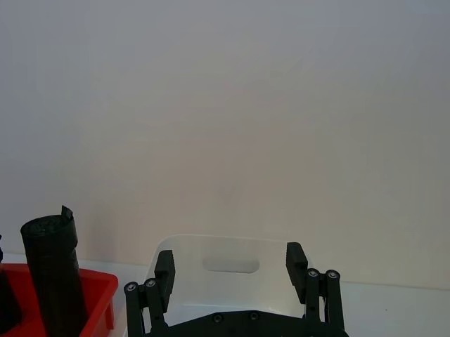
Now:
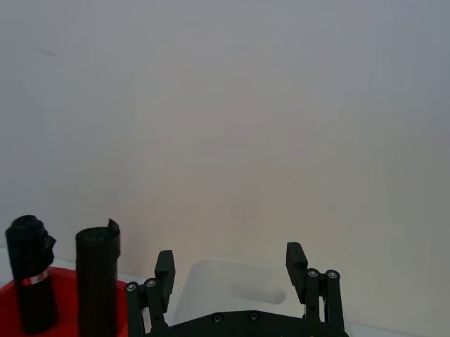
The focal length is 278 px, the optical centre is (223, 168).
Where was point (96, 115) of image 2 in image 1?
[34, 92]
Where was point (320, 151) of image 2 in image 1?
[283, 113]
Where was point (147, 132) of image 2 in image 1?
[95, 107]
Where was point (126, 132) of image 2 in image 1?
[72, 109]
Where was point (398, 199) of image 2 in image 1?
[363, 156]
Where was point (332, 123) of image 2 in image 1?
[292, 81]
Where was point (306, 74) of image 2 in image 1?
[261, 29]
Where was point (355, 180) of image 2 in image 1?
[320, 140]
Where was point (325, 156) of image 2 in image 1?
[288, 118]
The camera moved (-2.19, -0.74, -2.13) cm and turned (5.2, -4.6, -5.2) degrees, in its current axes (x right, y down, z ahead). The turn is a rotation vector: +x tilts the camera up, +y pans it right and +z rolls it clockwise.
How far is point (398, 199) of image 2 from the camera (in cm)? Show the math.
Same point in image 1: (363, 156)
Lens distortion: small
With the camera's turn undone = (363, 156) rotated by (-5.2, 4.6, 5.2) degrees = (392, 196)
Disparity in x = 392 − 398 = -6 px, too small to triangulate
Depth by eye ≈ 38.6 cm
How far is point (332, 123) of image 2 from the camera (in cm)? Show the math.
Same point in image 1: (292, 81)
Lens distortion: small
With the camera's turn undone = (292, 81) rotated by (-5.2, 4.6, 5.2) degrees = (321, 114)
Disparity in x = 321 − 332 = -11 px
Pixels from centre = 321 − 223 = 98 px
Depth = (focal length × move right − pixels from centre × move ahead) ÷ disparity = (278 × (-2.19) − 98 × (-2.13)) ÷ (-11) = (-608.82 − (-208.74)) ÷ (-11) = -400.08 ÷ (-11) = 36.4 cm
